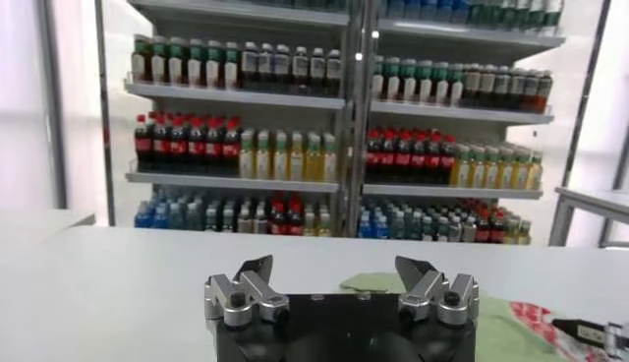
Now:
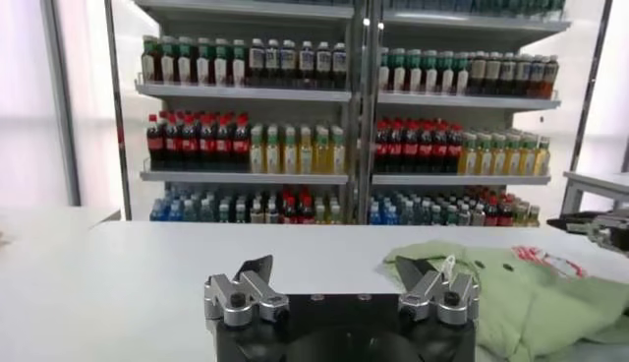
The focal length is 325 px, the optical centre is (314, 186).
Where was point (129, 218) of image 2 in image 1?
[110, 221]
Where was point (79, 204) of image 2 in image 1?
[64, 202]
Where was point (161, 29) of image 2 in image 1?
[154, 28]
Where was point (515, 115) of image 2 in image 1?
[509, 129]
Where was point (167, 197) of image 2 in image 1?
[154, 199]
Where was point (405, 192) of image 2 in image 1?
[396, 202]
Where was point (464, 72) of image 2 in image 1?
[458, 83]
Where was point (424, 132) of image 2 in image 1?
[417, 142]
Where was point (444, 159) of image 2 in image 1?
[437, 170]
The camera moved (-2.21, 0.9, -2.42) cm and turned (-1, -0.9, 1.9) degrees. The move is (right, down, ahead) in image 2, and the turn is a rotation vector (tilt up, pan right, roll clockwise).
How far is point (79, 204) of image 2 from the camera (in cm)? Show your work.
In image 1: (64, 202)
Lens distortion: small
Corrected for the turn = (64, 202) rotated by (1, 0.9, -1.9) degrees = (73, 204)
Disparity in x = 73 - 79 = -6 px, too small to triangulate
Depth ≈ 204.5 cm
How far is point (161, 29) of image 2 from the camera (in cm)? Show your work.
In image 1: (154, 28)
Lens distortion: small
Corrected for the turn = (154, 28) rotated by (1, 0.9, -1.9) degrees = (154, 28)
Disparity in x = 154 - 161 = -7 px, too small to triangulate
Depth ≈ 157.3 cm
